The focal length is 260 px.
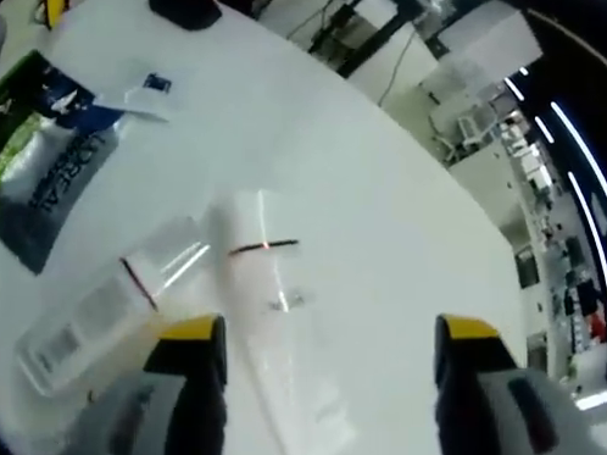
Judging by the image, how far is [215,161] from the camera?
165 millimetres

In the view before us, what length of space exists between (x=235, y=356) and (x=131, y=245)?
8.4 cm

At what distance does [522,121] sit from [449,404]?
203.81 inches

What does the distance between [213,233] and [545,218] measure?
494.3cm

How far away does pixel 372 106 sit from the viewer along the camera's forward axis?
34.4cm

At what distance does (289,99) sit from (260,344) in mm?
221

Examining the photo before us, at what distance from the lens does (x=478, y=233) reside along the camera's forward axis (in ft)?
1.43

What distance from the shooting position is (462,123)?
2.41 metres

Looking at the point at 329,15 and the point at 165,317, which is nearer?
the point at 165,317

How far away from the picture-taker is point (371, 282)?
209 mm

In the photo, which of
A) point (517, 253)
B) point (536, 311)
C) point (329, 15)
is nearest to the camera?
point (329, 15)

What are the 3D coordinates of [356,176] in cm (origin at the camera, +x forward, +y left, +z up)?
(25.1, -5.4, 5.2)

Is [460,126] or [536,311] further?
[460,126]

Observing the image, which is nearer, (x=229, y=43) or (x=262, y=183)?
(x=262, y=183)

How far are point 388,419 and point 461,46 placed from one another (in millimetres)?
3937

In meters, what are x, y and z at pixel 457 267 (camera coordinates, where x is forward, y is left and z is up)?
(0.320, -0.222, -0.063)

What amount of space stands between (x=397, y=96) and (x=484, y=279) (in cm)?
160.1

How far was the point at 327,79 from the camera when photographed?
296 mm

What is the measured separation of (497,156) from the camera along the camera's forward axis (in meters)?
1.90

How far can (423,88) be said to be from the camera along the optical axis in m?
2.86

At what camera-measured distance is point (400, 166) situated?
0.32 metres

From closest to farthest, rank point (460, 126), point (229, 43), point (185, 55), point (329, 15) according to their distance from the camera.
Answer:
point (185, 55) < point (229, 43) < point (329, 15) < point (460, 126)

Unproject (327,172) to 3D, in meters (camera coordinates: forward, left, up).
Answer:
(0.227, -0.021, 0.050)
